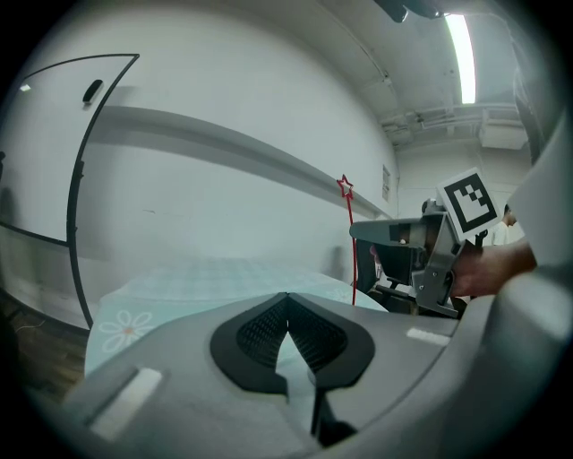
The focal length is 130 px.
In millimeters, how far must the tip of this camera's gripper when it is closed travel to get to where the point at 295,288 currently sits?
528

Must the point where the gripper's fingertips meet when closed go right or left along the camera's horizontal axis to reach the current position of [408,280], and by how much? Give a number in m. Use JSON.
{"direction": "right", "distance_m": 0.172}

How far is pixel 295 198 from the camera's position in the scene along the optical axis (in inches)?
42.00

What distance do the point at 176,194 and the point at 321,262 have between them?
132.4 centimetres

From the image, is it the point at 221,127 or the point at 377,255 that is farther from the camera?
the point at 221,127

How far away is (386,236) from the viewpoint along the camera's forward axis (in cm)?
14.7

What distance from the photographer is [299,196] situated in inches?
42.93

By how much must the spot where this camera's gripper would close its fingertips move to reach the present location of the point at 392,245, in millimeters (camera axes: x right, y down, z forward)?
(121, -33, 30)

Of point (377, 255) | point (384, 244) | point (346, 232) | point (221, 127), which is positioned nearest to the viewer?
point (384, 244)

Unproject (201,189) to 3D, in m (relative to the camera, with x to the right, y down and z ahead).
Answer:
(-0.493, -0.224, 0.691)

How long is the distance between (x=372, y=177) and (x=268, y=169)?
4.692 ft

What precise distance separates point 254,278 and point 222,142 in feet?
2.669

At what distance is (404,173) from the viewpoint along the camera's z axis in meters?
2.176

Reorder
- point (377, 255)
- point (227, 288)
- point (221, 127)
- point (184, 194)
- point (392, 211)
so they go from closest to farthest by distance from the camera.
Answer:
point (377, 255)
point (227, 288)
point (221, 127)
point (184, 194)
point (392, 211)

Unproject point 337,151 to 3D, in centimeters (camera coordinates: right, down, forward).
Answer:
(45.6, -70.6, 109.7)

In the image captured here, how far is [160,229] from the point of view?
0.585 m

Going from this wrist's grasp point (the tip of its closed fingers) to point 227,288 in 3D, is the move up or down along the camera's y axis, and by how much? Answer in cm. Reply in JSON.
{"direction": "down", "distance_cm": 18.2}

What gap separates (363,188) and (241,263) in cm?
149.5

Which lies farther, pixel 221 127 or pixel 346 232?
pixel 346 232

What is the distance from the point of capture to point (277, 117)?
29.11 inches

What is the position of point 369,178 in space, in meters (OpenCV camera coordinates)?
(1.039, -0.627, 1.503)

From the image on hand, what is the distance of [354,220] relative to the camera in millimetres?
1639

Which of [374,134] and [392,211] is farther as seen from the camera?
[392,211]

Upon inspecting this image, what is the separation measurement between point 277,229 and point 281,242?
4.18 inches

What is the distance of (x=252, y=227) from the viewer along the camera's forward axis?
35.36 inches

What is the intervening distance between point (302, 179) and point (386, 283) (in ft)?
8.151

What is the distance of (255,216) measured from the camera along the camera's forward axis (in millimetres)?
901
